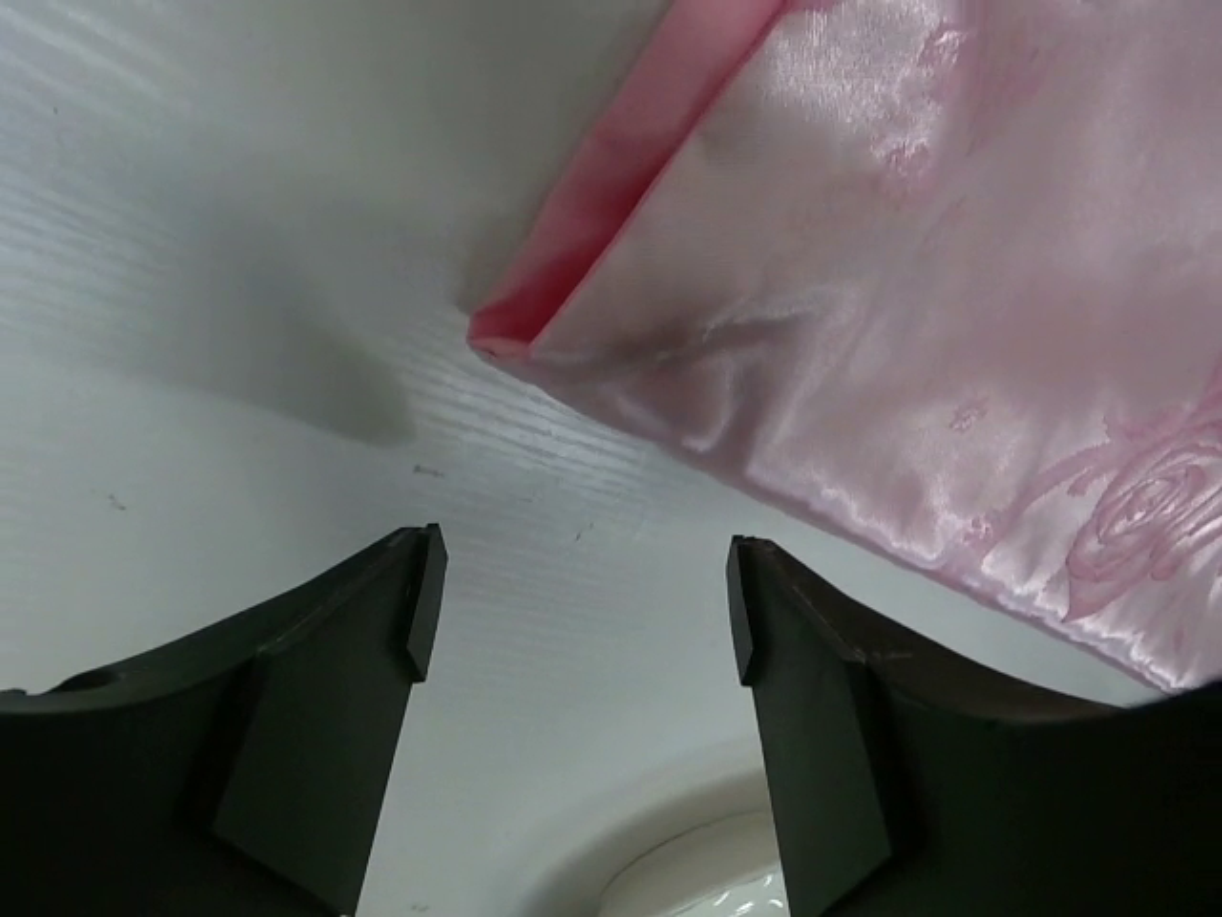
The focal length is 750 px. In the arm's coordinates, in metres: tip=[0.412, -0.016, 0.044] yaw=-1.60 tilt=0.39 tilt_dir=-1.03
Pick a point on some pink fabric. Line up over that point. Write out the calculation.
Pink fabric: at (881, 256)
Going straight down, the gripper lands at: (545, 466)
Gap right in the image ≈ 0.075 m
Gap up in the image ≈ 0.042 m
Image right, in the arm's axes = (cos(yaw), sin(yaw)) = (cos(-1.60), sin(-1.60)) = (-0.029, -1.000)
Image up, in the arm's axes = (-sin(yaw), cos(yaw)) = (1.000, -0.029)
Move = gap right × image right + gap up × image up = 0.075 × (-0.029, -1.000) + 0.042 × (1.000, -0.029) = (0.040, -0.076) m
Target = tip + move = (0.412, -0.016) + (0.040, -0.076) = (0.452, -0.092) m
Distance to move = √(0.040² + (-0.076)²) = 0.086 m
Lined up to begin with (within 0.02 m)? 0.086 ≥ 0.02, so no
